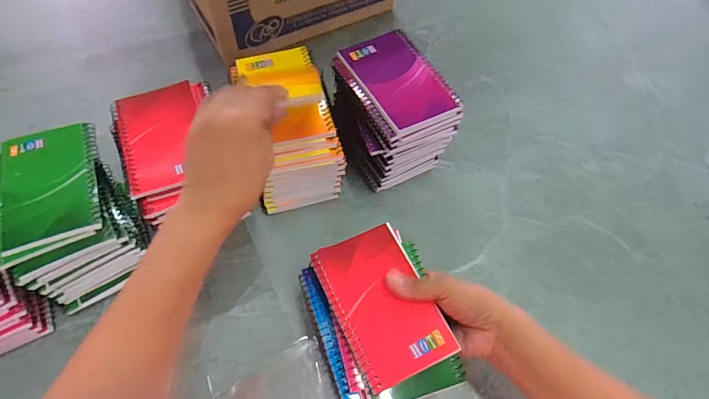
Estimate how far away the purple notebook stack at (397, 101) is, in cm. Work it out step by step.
Edges: (364, 40), (427, 171)
Physical span ≈ 17.2 cm
Apparent span = √((427 - 364)² + (171 - 40)²) = 145 px
Focal length ≈ 410 px
Distance = focal length × physical span / apparent span = 410 × 17.2 / 145 = 48.6 cm
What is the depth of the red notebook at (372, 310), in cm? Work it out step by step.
Edges: (346, 239), (417, 374)
Physical span ≈ 13.3 cm
Apparent span = √((417 - 346)² + (374 - 239)²) = 153 px
Distance = focal length × physical span / apparent span = 410 × 13.3 / 153 = 35.6 cm
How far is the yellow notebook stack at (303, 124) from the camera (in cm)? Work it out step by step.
Edges: (273, 51), (311, 205)
Physical span ≈ 18.5 cm
Apparent span = √((311 - 273)² + (205 - 51)²) = 159 px
Distance = focal length × physical span / apparent span = 410 × 18.5 / 159 = 47.7 cm
